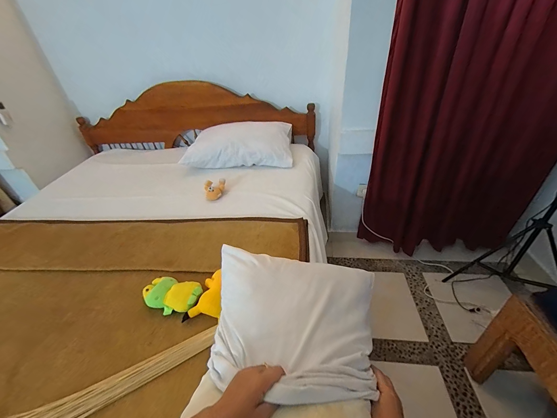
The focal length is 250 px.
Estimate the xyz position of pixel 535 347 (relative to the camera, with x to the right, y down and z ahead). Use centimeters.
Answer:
(75.5, 40.9, 73.6)

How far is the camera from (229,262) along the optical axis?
27.44 inches

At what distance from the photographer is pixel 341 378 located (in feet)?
1.422

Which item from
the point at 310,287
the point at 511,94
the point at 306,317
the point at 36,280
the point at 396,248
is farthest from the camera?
the point at 396,248

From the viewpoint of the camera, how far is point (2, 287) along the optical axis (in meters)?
0.960

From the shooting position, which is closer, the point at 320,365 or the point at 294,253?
the point at 320,365

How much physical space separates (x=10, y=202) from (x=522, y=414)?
3331 mm

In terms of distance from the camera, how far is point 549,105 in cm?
109.1

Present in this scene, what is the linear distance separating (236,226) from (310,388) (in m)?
0.716

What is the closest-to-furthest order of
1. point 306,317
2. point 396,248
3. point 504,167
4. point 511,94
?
point 306,317 < point 511,94 < point 504,167 < point 396,248

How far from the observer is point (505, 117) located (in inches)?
44.35

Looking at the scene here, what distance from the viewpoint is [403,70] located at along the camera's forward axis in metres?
1.044

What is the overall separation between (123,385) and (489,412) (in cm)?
150.8

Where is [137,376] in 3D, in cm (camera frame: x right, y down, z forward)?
(-34.2, 40.6, 60.6)

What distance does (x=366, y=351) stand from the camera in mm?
505

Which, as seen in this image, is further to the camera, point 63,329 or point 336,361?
point 63,329

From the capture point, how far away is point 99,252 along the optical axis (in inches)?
40.60

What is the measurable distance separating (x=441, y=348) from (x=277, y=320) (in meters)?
1.027

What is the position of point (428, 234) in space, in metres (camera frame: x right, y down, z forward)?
(0.937, 0.160, 1.557)

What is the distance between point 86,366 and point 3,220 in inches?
49.90

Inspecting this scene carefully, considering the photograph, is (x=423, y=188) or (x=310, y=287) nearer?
(x=310, y=287)

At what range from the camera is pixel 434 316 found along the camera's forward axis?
1.249m

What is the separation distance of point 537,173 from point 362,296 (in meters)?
1.280
